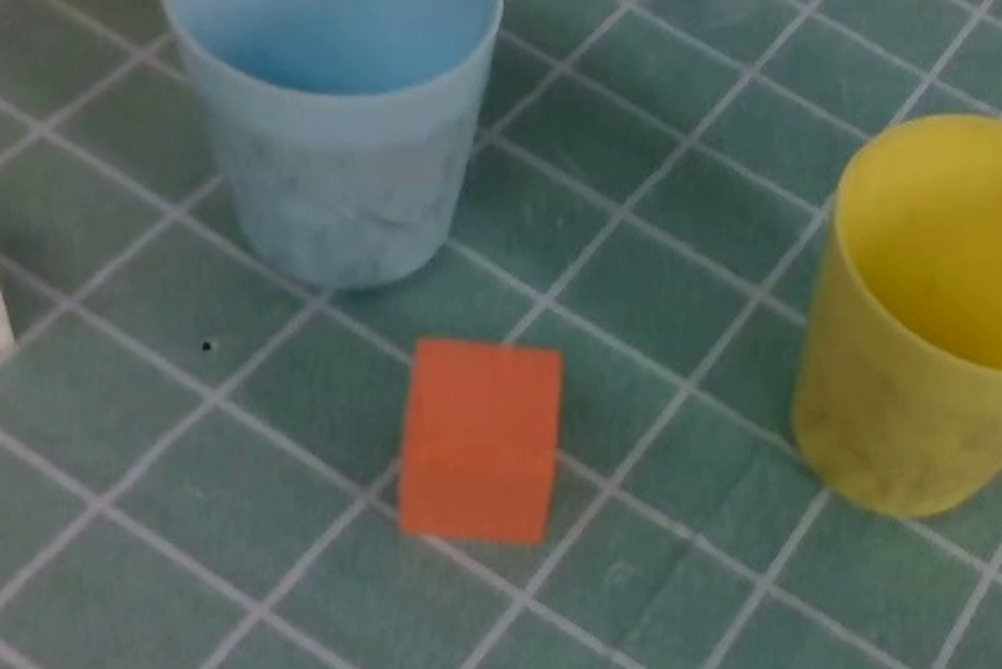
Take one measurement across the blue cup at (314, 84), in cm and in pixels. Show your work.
True span ≈ 7.4 cm
Endpoints: (206, 122), (499, 20)
Apparent span = √((499 - 206)² + (122 - 20)²) = 310 px
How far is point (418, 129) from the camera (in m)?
0.340
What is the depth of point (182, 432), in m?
0.364
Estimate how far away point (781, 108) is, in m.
0.471
